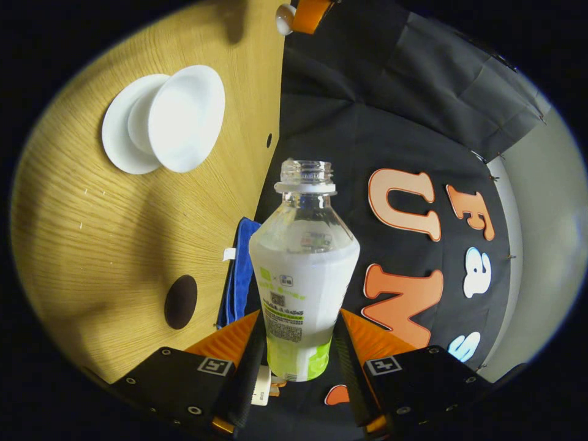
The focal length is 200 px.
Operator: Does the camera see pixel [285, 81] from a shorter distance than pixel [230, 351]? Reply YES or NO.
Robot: NO.
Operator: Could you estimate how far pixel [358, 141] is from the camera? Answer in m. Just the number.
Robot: 0.603
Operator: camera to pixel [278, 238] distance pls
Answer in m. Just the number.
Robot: 0.082
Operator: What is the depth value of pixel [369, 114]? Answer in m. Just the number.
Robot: 0.605
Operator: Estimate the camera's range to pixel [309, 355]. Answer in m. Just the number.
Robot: 0.101
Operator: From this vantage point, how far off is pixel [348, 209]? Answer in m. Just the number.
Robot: 0.568
